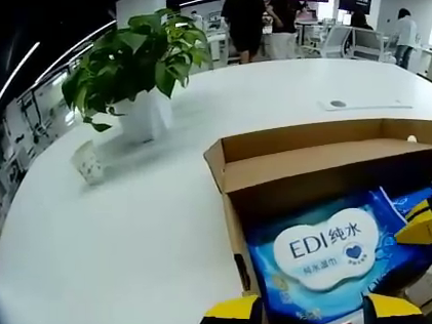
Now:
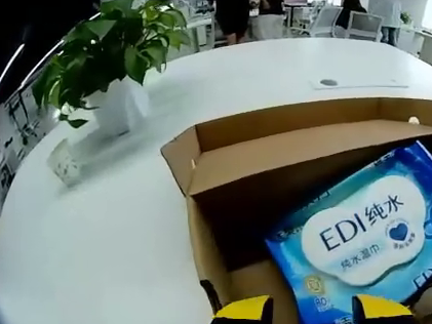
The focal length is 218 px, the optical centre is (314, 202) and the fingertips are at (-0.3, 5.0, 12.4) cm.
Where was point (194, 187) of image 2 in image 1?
[227, 186]
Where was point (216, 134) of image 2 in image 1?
[238, 148]
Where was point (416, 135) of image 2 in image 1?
[409, 151]
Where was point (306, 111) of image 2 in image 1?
[318, 130]
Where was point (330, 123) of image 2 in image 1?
[339, 141]
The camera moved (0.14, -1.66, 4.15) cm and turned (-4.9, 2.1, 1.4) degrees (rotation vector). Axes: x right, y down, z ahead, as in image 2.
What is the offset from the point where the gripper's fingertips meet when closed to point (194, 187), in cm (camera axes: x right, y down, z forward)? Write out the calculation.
In image 1: (227, 186)
Lens distortion: too large to triangulate
Depth by eye ≈ 14.3 cm
Right of the camera ≈ -8.8 cm
Down from the camera ≈ -1.1 cm
From the fingertips = (right, down, depth) - fingertips = (-8.8, -1.1, 14.3) - (-0.3, 5.0, 12.4) = (-8.5, -6.1, 1.9) cm
Is that point where the fingertips would close? no
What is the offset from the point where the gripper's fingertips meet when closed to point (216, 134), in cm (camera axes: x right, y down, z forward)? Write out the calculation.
In image 1: (238, 148)
Lens distortion: too large to triangulate
Depth by eye ≈ 25.3 cm
Right of the camera ≈ -12.8 cm
Down from the camera ≈ -8.8 cm
From the fingertips = (right, down, depth) - fingertips = (-12.8, -8.8, 25.3) - (-0.3, 5.0, 12.4) = (-12.5, -13.8, 12.9) cm
Is that point where the fingertips would close? no
